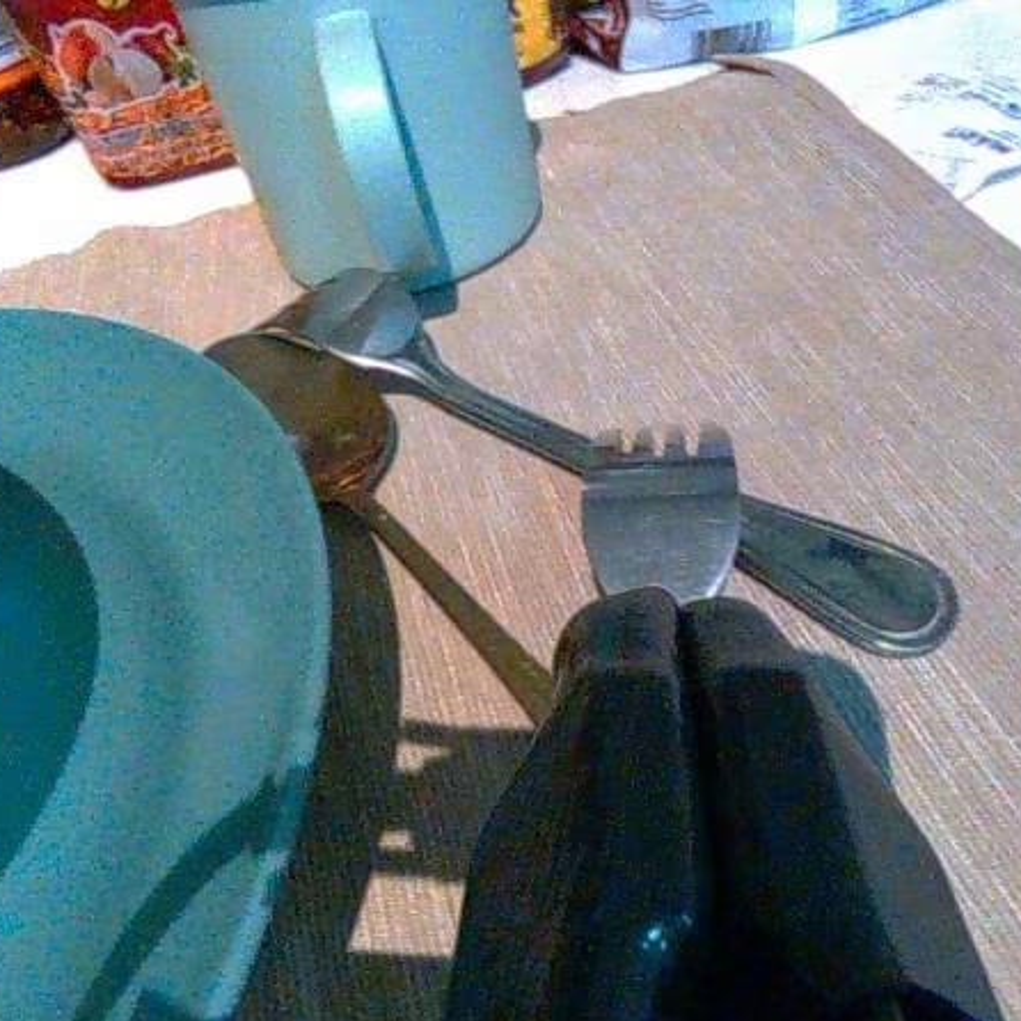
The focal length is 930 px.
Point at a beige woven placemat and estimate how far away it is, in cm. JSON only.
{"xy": [738, 262], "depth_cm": 23.5}
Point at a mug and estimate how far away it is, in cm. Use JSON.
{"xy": [372, 113], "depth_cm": 18.4}
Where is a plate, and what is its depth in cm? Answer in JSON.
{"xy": [92, 578], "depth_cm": 15.9}
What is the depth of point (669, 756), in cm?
7.1
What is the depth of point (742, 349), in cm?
21.1
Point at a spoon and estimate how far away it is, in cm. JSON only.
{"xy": [337, 417], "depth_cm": 19.5}
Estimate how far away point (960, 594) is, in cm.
16.1
